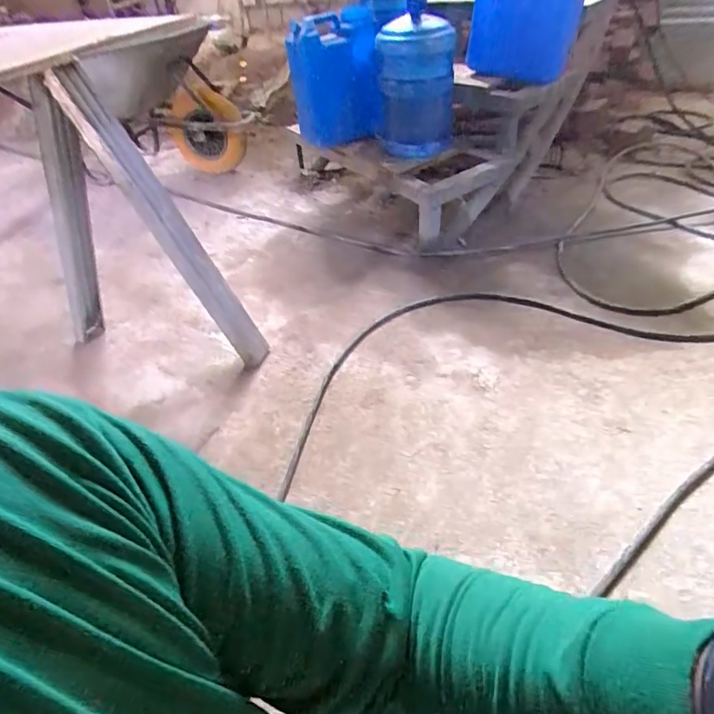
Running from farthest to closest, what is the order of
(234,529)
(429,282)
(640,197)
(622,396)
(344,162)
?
(640,197) → (344,162) → (429,282) → (622,396) → (234,529)

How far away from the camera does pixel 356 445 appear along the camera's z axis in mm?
1110

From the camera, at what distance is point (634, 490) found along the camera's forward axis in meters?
0.964

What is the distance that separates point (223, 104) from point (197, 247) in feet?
4.161

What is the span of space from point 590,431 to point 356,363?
1.871ft

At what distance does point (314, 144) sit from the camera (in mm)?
1956

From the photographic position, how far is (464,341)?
135.9 cm

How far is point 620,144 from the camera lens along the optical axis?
7.376ft

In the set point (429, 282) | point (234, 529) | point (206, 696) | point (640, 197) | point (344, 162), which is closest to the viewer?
point (206, 696)

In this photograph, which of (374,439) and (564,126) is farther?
(564,126)

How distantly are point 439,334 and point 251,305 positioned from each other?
1.900ft

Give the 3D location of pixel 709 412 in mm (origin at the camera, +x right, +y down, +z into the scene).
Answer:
(771, 121, 1100)

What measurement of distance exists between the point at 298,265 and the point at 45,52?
91.0cm

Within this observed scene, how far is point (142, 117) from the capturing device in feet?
7.744

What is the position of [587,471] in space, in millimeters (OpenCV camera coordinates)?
(461, 230, 998)

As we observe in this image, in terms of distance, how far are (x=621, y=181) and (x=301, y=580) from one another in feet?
7.733

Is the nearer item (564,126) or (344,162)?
(344,162)

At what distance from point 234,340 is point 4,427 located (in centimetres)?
110.5

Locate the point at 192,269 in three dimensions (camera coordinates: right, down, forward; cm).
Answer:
(-39.7, -21.0, 120.1)

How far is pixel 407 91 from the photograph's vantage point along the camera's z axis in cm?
160.3

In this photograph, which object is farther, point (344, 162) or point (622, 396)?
point (344, 162)

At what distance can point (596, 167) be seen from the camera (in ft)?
7.461

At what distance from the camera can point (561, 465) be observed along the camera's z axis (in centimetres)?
102.0
